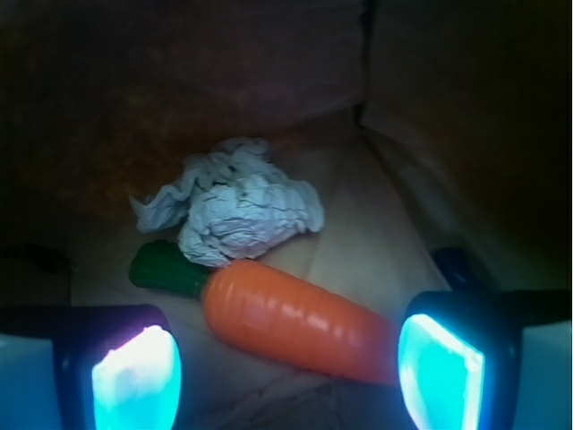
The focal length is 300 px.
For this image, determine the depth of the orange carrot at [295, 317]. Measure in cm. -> 9.8 cm
